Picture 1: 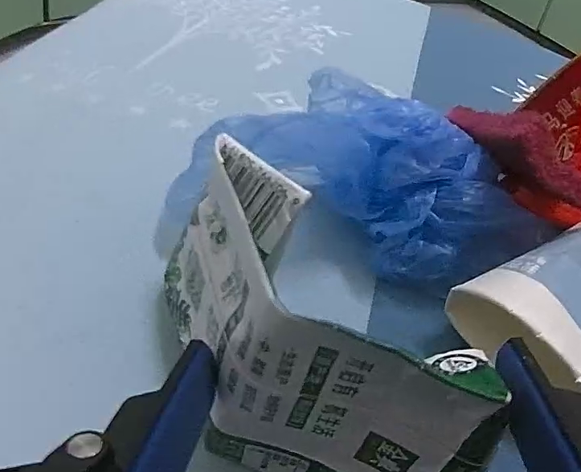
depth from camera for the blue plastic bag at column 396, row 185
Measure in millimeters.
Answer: 179 millimetres
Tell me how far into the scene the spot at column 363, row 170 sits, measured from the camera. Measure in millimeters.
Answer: 181 millimetres
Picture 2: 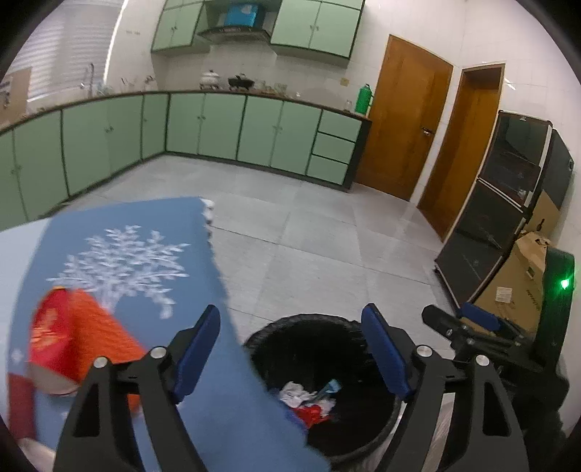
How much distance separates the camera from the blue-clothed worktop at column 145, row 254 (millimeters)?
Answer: 243 millimetres
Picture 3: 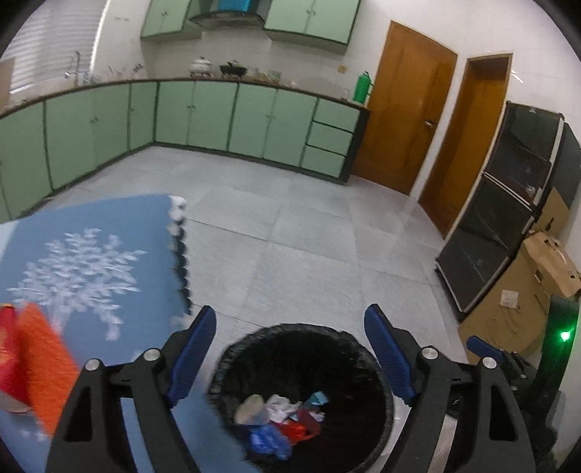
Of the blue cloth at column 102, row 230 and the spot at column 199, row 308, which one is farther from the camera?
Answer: The spot at column 199, row 308
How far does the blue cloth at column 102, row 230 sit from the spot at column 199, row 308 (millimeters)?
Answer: 577 millimetres
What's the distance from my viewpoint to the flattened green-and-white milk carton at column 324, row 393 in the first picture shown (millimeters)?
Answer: 104 millimetres
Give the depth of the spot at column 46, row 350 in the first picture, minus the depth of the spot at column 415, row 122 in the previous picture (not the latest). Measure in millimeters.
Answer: -1864 millimetres
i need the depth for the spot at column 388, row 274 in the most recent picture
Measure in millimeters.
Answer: 1156 millimetres
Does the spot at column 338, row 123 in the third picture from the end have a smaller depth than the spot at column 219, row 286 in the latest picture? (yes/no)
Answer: Yes
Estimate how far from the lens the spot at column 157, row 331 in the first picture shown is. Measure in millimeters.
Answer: 164 millimetres
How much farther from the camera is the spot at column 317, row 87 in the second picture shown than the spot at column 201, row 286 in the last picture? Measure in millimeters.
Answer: 1169 millimetres
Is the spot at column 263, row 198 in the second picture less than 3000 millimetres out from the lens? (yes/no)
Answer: Yes
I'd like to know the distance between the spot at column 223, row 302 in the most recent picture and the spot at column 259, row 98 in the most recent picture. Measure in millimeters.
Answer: 1749 millimetres
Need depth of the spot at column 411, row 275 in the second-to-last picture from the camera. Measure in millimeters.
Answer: 1222 millimetres
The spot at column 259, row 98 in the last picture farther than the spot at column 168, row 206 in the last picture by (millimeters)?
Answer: 1440 millimetres
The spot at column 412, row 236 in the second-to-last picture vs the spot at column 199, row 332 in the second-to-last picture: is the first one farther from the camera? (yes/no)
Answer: Yes
